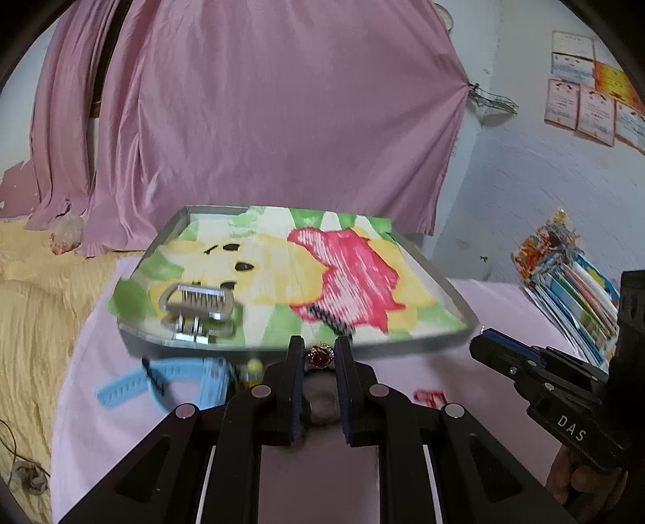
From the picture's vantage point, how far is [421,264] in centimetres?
34.0

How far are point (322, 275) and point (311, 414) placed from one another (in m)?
0.17

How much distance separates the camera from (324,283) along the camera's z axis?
0.931 feet

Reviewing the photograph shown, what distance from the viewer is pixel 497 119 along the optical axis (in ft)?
2.82

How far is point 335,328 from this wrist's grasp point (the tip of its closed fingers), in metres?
0.09

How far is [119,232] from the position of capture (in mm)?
558

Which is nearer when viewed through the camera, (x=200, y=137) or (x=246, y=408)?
(x=246, y=408)

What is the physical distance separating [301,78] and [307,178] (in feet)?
1.34

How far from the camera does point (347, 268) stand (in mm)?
324

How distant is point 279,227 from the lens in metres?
0.35

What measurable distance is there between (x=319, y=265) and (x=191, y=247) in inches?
6.49

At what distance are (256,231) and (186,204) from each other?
574 mm

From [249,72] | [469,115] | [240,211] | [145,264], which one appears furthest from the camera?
[469,115]

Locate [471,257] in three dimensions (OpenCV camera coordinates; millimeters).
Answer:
(817, -127, 1151)

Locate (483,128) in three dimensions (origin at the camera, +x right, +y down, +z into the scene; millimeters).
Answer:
(920, -853, 960)

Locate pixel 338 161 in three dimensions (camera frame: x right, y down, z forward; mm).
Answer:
(77, -473, 900)

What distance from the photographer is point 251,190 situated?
85.6 centimetres

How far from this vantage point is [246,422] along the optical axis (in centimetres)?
6.0

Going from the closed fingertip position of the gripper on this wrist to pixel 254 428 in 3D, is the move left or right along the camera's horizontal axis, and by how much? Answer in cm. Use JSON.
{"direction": "left", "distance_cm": 1.8}

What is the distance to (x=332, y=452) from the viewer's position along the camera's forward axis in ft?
0.45

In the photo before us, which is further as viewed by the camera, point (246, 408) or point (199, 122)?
point (199, 122)

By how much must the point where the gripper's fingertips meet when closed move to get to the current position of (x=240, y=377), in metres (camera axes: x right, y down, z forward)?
(-0.053, 0.030, 0.021)

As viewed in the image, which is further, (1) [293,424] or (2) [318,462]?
(2) [318,462]

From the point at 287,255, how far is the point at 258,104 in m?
0.72

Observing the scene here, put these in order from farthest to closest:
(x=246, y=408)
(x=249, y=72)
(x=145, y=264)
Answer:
1. (x=249, y=72)
2. (x=145, y=264)
3. (x=246, y=408)

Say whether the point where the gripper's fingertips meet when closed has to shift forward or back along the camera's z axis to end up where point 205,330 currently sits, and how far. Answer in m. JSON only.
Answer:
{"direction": "forward", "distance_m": 0.033}

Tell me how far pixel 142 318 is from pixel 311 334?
147 mm
